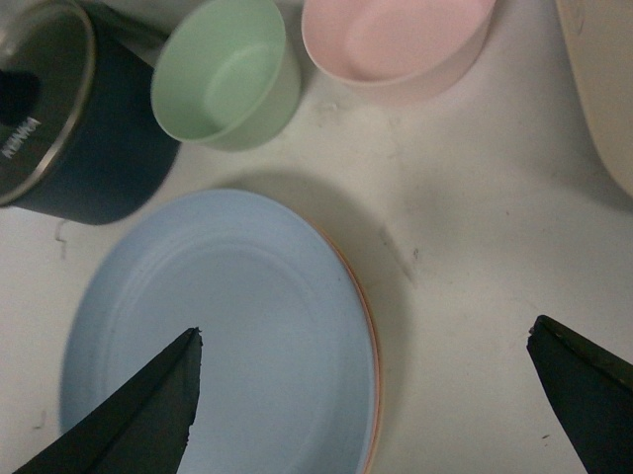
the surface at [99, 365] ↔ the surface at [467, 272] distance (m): 0.27
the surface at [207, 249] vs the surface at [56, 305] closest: surface at [207, 249]
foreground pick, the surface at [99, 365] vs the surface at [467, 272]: surface at [467, 272]
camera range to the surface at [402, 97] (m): 0.24
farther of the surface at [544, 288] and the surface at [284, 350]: surface at [284, 350]
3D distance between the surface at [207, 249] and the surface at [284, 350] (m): 0.09
